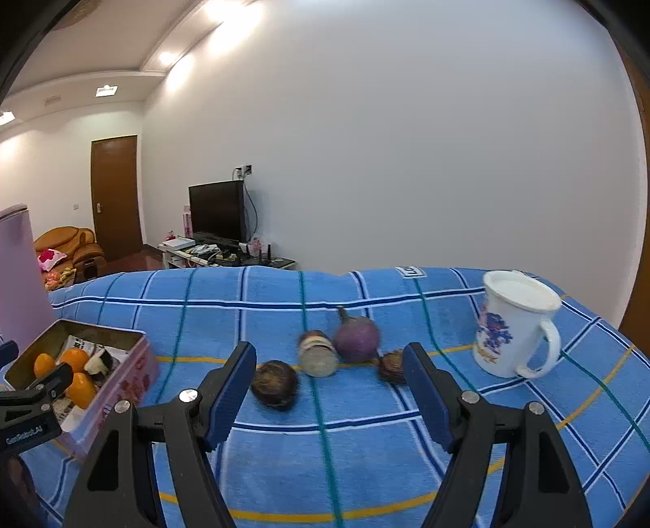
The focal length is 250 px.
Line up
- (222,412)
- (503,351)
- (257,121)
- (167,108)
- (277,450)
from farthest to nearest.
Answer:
(167,108) > (257,121) > (503,351) > (277,450) > (222,412)

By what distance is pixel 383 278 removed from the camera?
0.329 meters

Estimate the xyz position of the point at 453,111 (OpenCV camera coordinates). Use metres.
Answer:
(0.582, -0.781, 0.856)

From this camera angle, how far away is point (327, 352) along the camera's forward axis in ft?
0.753

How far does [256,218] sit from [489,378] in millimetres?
1754

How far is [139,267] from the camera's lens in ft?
9.216

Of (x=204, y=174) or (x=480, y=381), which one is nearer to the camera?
(x=480, y=381)

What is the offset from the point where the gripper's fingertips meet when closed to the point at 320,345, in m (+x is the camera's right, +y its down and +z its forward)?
(-0.009, 0.025, 0.102)

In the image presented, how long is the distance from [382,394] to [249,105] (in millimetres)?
1997

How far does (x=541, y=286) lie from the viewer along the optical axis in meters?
0.216

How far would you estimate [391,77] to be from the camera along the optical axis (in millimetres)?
938

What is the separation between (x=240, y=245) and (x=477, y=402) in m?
1.695

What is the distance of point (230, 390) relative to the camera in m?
0.082

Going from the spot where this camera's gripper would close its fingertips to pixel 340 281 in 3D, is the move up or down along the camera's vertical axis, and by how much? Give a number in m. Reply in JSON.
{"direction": "up", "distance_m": 0.035}

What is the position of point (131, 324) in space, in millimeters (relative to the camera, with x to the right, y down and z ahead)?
(-266, 60, 255)

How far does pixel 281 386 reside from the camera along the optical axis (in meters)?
0.194

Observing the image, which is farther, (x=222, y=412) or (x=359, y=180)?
(x=359, y=180)

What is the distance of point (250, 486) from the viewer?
0.120 meters

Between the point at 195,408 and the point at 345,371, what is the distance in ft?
0.641

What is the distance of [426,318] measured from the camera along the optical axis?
0.300 meters

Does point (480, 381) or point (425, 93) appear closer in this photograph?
point (480, 381)

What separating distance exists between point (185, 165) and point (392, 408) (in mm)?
2830

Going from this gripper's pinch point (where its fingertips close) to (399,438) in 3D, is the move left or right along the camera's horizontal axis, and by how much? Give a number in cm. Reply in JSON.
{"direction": "right", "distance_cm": 5.5}

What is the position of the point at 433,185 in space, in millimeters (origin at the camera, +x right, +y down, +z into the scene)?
(496, -445, 1046)

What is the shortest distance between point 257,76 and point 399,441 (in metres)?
2.104

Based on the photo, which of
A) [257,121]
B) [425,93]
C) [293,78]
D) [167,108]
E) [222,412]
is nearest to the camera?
[222,412]

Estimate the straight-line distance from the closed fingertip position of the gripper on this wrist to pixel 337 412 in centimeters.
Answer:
10.1
